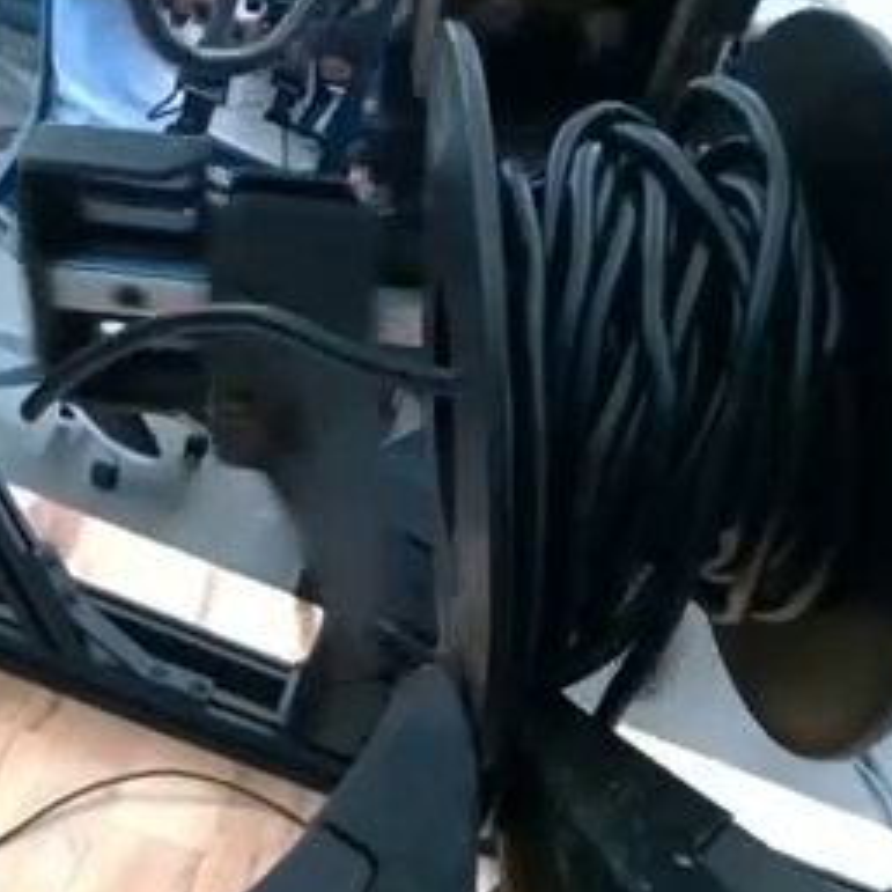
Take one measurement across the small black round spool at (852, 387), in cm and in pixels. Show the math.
Real size ≈ 6.9 cm
Endpoints: (843, 755), (861, 27)
Size in pixels = √((861 − 843)² + (755 − 27)²) = 728 px
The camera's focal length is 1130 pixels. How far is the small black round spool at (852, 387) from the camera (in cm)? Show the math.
Depth = focal length × real size ÷ size in pixels = 1130 × 6.9 ÷ 728 = 10.7 cm
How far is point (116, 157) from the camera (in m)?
0.200
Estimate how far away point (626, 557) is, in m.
0.100
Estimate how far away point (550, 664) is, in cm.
9.9
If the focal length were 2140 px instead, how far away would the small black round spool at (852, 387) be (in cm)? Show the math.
Depth = focal length × real size ÷ size in pixels = 2140 × 6.9 ÷ 728 = 20.3 cm
